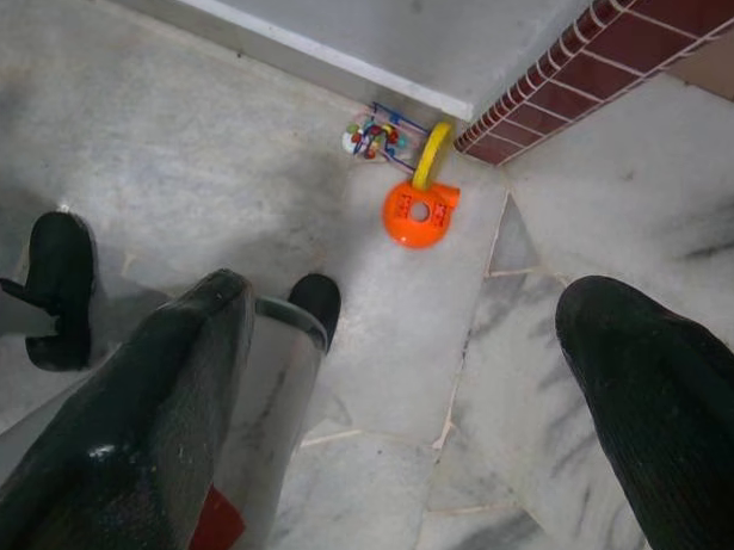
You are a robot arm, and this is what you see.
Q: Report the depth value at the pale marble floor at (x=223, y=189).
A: Somewhere near 24.6 inches.
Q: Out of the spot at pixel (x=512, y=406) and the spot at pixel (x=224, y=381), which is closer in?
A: It looks like the spot at pixel (x=224, y=381) is nearer.
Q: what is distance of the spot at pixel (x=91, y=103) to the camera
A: It's roughly 24.1 inches from the lens.
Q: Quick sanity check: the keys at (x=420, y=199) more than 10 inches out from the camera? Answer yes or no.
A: Yes
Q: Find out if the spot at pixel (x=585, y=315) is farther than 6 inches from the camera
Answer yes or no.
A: No
